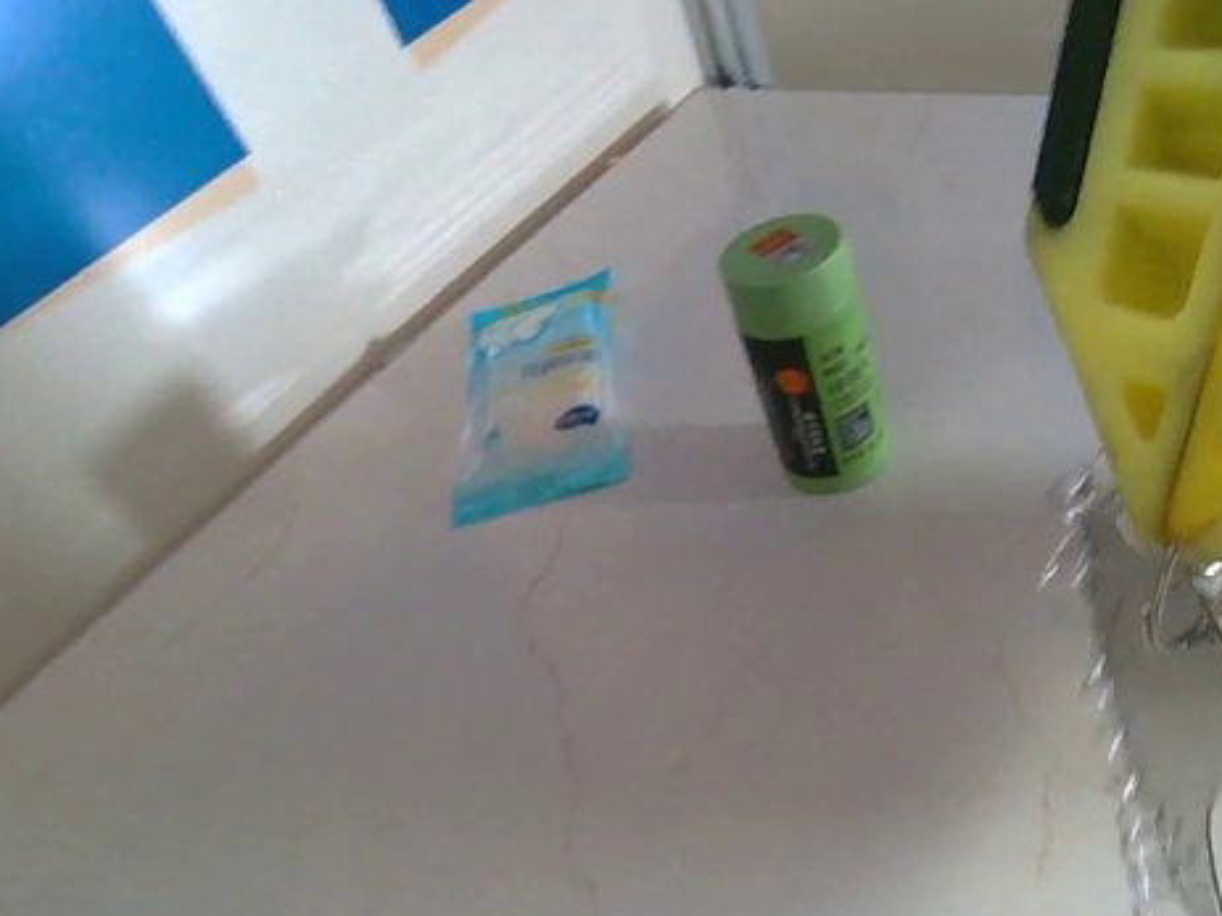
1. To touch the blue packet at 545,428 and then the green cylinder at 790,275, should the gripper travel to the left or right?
right
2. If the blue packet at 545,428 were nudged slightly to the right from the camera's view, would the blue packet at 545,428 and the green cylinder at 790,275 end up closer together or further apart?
closer together
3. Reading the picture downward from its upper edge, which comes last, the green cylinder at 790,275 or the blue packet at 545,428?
the blue packet
